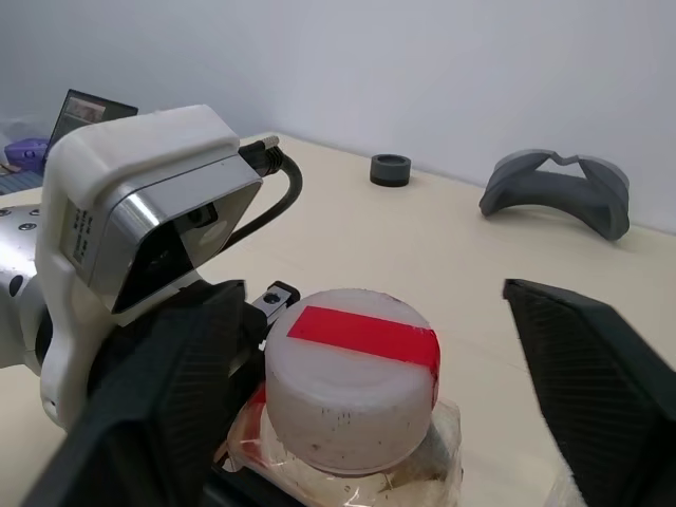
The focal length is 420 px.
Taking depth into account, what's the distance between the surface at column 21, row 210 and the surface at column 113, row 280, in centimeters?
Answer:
From the surface at column 21, row 210 to the surface at column 113, row 280 it is 10.9 cm.
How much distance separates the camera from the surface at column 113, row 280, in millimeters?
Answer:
Along the camera's viewing axis, the surface at column 113, row 280 is 109 mm out.
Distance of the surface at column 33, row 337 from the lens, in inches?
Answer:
In camera coordinates, the surface at column 33, row 337 has a depth of 6.1 in.
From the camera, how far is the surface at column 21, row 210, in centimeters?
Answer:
The camera is separated from the surface at column 21, row 210 by 18.1 cm.
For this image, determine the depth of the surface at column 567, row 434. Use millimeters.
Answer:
The surface at column 567, row 434 sits 76 mm from the camera.
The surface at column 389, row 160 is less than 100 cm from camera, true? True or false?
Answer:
true
